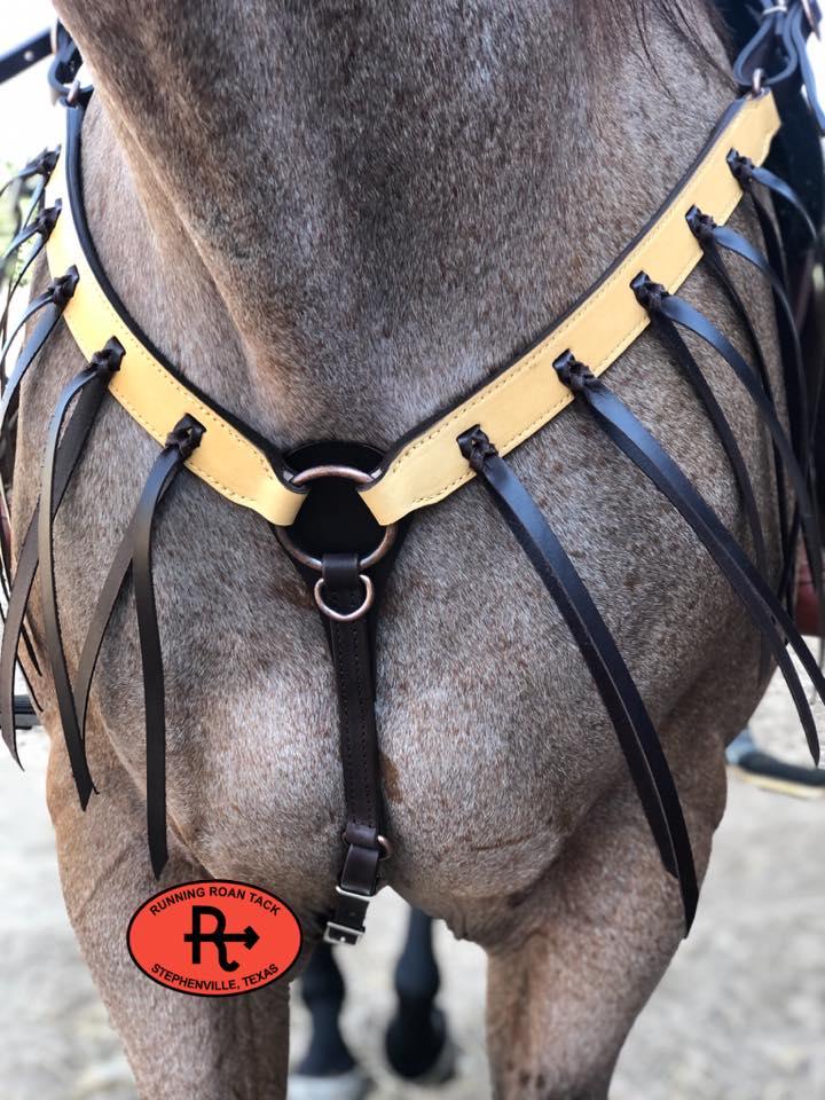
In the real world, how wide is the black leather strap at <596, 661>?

about 1.9 centimetres

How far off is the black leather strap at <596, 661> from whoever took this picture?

about 110.1 centimetres

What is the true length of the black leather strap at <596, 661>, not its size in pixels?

about 34.0 centimetres

